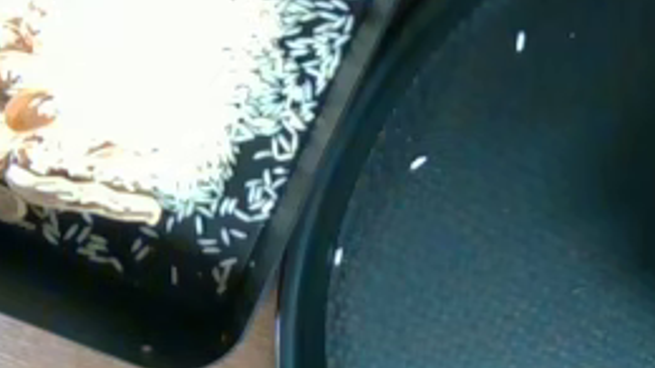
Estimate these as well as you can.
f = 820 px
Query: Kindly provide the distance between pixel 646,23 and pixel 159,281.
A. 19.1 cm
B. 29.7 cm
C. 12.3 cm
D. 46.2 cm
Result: A
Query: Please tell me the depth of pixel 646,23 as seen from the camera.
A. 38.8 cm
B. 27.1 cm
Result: B
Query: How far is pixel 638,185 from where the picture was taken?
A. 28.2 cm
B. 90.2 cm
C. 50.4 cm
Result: A
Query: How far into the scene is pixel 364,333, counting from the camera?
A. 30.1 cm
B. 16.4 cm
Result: A
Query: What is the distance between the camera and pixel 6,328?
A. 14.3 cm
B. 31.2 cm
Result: B
